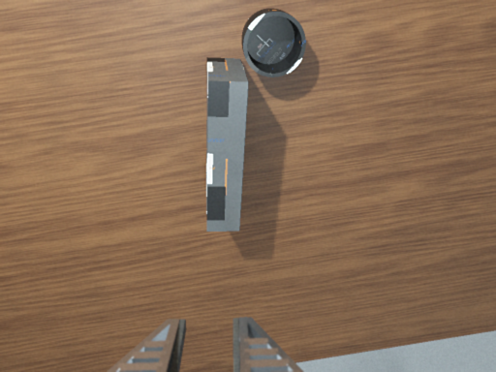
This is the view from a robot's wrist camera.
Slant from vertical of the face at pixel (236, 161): 90 deg
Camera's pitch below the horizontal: 58 deg
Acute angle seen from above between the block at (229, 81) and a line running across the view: 87 deg
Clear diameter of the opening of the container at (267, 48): 4 cm
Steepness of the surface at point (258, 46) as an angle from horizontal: 0 deg
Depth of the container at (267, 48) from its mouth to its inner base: 3 cm
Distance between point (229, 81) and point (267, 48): 8 cm
